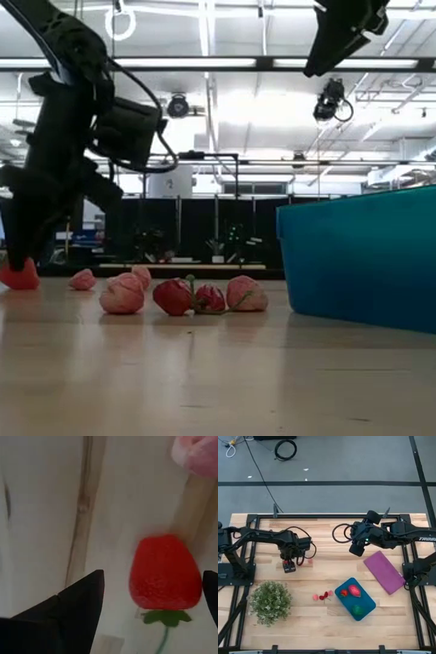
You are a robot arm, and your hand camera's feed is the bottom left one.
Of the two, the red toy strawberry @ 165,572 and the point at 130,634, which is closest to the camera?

the red toy strawberry @ 165,572

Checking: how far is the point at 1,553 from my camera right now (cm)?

13 centimeters

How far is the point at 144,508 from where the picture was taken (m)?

0.11 meters

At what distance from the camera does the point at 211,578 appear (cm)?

9 centimeters

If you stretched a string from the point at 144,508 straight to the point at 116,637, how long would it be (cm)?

12 centimeters

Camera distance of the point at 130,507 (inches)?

4 inches

